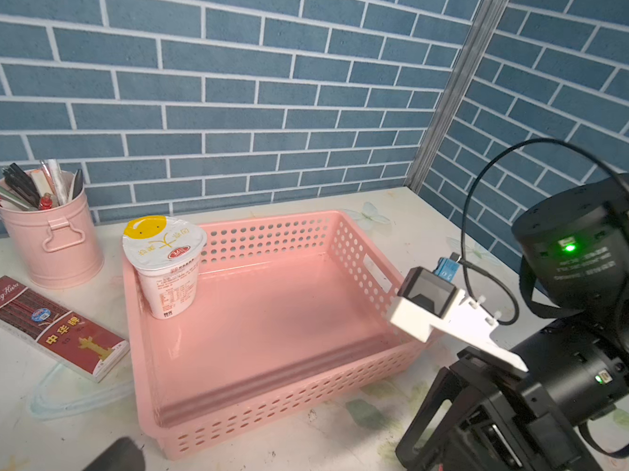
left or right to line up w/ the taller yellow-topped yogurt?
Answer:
Left.
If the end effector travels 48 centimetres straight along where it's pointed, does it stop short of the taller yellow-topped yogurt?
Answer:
No.
